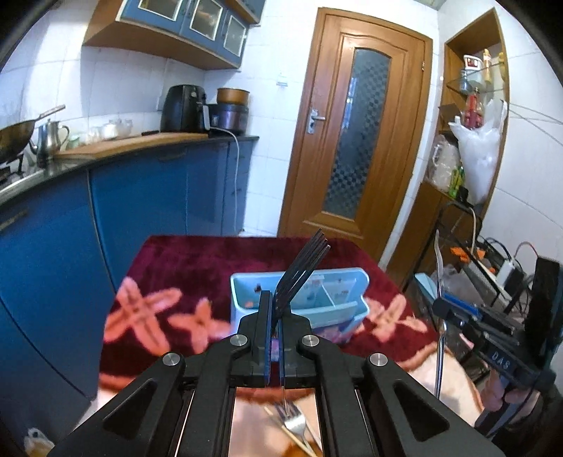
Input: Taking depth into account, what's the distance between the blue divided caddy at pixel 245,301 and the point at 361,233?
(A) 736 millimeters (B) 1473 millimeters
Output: B
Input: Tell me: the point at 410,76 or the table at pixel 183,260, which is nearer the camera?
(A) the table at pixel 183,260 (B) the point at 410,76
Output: A
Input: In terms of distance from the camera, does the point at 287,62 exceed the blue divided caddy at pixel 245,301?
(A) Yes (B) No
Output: A
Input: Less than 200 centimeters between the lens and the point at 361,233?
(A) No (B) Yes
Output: B
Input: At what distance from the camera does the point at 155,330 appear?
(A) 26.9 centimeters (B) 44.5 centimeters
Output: A
